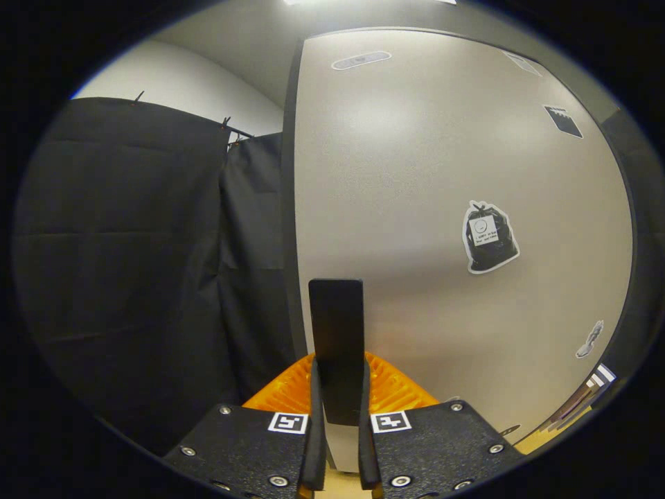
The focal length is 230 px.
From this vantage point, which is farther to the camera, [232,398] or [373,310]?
[232,398]

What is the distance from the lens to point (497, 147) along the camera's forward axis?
0.118 metres

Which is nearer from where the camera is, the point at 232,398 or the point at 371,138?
the point at 371,138

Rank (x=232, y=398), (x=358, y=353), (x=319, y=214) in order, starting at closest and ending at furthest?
(x=358, y=353) → (x=319, y=214) → (x=232, y=398)

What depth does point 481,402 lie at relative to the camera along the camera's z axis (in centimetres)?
12.4

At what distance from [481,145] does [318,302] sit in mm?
167

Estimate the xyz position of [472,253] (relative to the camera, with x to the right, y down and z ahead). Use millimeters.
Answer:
(92, 2, 129)

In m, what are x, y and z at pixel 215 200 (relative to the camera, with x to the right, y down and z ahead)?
(-0.626, -0.303, 1.078)

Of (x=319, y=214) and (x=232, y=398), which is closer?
(x=319, y=214)

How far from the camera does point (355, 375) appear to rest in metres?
0.119

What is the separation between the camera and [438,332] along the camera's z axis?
136mm

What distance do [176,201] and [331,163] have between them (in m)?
1.037

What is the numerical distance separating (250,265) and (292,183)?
0.992 meters

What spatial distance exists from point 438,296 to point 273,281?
0.977 metres

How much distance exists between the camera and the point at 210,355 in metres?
0.877

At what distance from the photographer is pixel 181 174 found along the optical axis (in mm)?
870

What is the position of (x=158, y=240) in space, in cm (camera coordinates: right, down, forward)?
(-75.6, -5.6, 76.9)

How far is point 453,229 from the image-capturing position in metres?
0.132

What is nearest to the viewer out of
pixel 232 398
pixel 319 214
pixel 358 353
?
pixel 358 353

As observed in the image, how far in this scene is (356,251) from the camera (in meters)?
0.151

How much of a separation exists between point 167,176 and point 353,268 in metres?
1.103

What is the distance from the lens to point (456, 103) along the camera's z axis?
0.406 ft

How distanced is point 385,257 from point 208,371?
1.161 m
